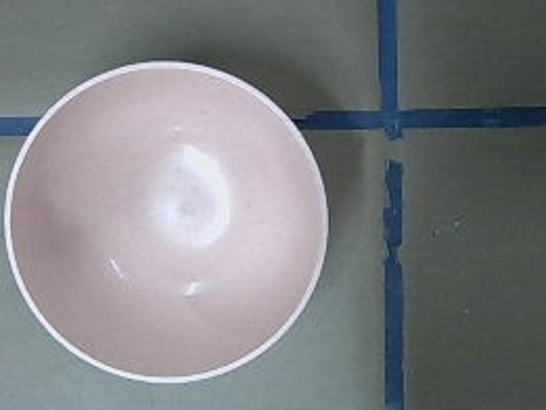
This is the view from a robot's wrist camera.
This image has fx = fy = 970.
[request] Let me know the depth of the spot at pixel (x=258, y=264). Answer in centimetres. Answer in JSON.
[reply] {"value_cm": 49.8}
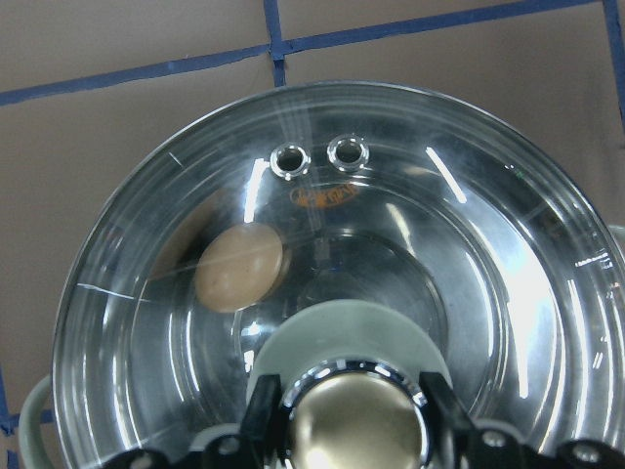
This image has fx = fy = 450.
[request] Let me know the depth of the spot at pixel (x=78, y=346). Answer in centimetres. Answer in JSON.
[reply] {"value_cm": 19.1}
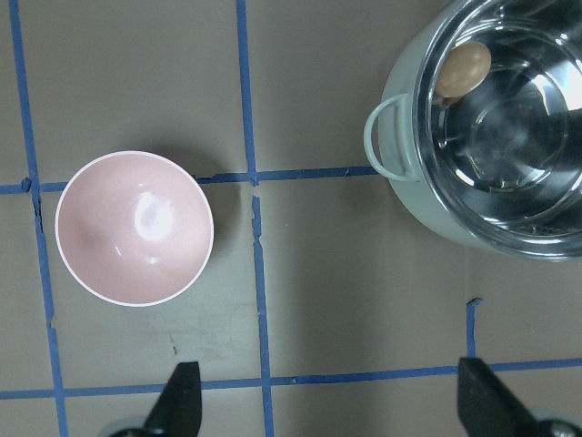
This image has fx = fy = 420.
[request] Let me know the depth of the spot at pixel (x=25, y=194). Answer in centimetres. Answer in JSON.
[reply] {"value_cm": 46.2}
